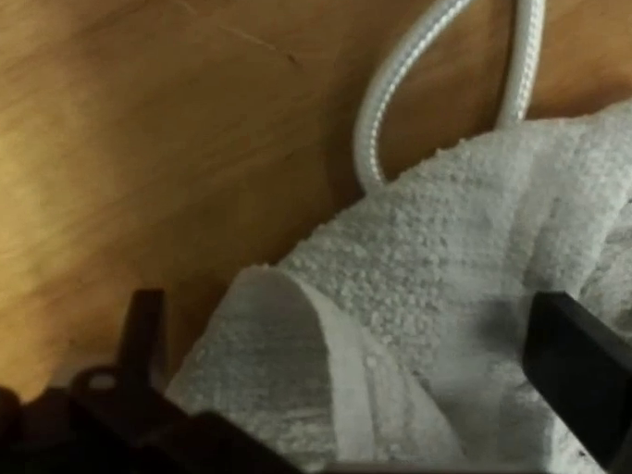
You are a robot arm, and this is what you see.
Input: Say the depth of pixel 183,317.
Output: 6.7 in.
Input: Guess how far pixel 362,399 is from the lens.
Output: 5.9 in.
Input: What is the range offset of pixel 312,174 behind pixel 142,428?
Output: 2.7 in.
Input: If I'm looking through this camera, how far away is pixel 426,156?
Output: 6.7 in.
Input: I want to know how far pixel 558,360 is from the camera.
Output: 6.0 in.
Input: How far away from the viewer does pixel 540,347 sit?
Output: 6.3 in.
